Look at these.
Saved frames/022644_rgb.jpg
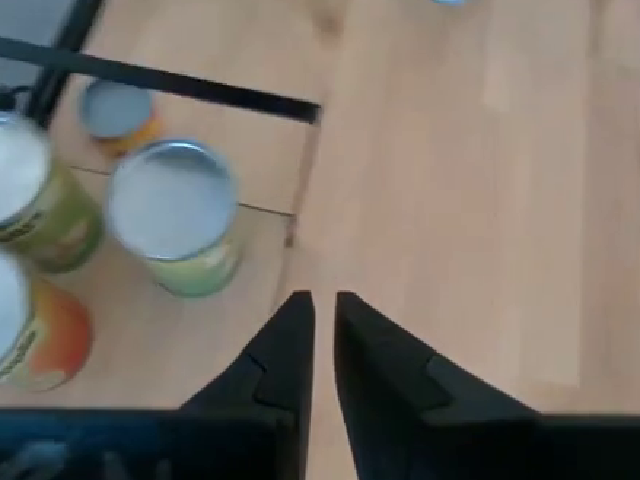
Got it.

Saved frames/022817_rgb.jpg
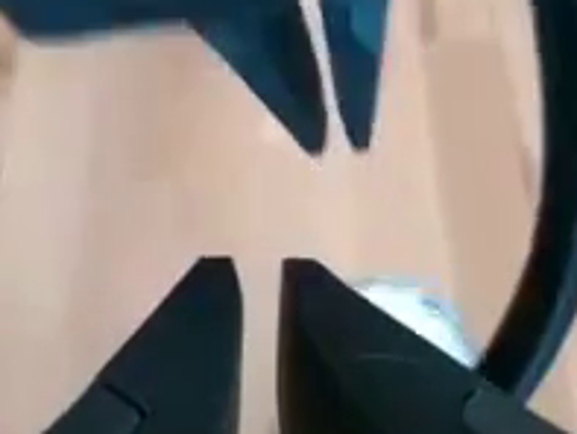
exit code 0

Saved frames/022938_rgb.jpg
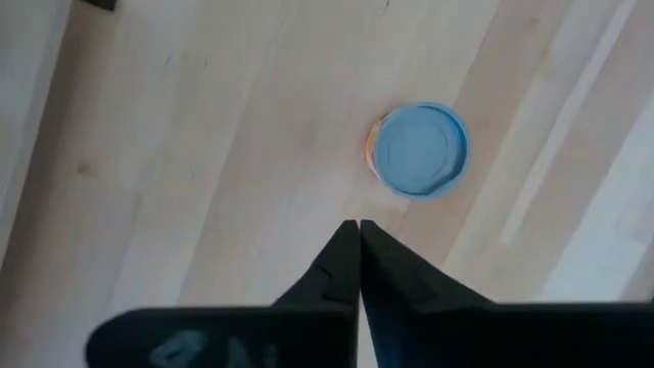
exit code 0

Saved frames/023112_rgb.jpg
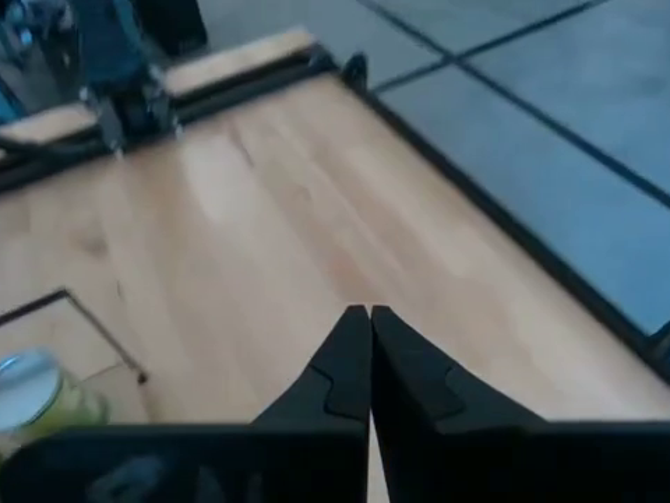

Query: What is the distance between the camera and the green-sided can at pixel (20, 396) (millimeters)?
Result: Approximately 375 mm.
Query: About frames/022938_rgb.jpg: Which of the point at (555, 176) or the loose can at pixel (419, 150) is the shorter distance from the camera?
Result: The loose can at pixel (419, 150), by the look of it.
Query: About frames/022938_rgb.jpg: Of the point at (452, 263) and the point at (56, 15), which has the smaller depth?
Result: The point at (56, 15) is closer to the camera.
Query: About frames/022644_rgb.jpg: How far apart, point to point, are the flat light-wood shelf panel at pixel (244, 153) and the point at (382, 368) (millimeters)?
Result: Close to 356 mm.
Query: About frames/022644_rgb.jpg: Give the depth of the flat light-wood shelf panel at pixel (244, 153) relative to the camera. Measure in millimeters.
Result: That's 408 mm.
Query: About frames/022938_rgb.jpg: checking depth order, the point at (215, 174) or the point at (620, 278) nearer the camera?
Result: That's the point at (215, 174).
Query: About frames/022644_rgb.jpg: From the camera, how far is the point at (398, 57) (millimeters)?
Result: 463 mm.
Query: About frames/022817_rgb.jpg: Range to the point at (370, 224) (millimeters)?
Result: Around 506 mm.
